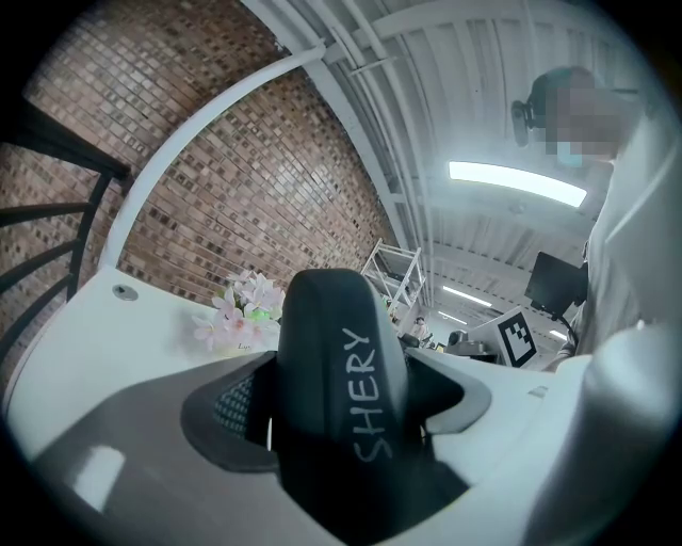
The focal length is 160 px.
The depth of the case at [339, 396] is 2.3 in.
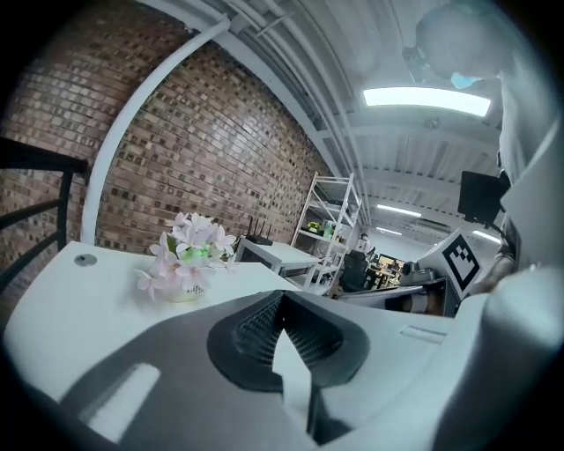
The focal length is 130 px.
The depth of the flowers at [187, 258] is 7.9 in.
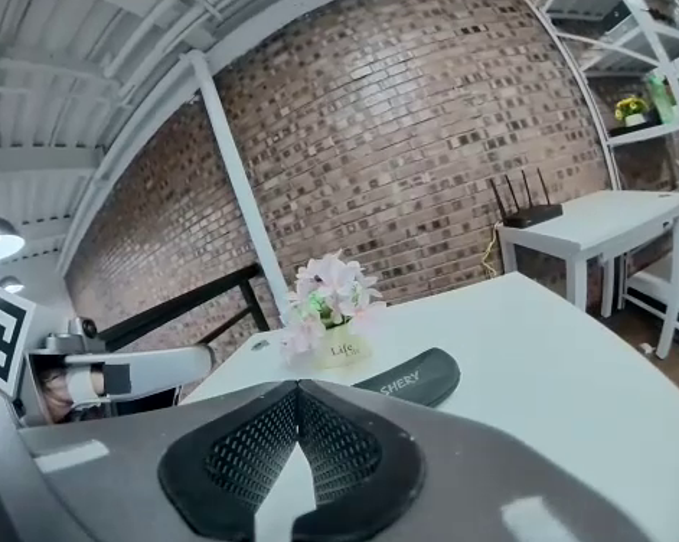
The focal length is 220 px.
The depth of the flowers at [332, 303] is 12.8 in.
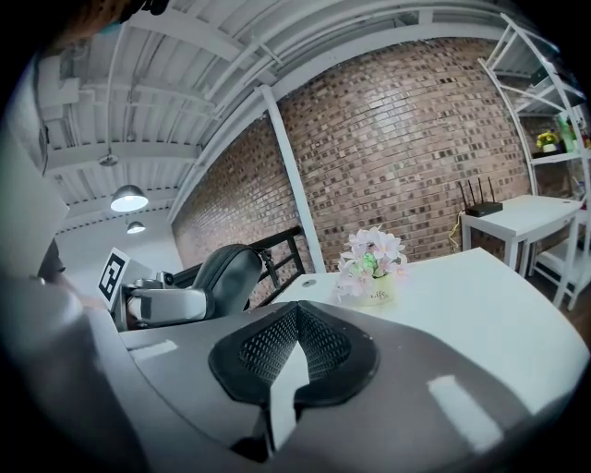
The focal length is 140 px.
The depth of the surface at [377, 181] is 37.6 in.
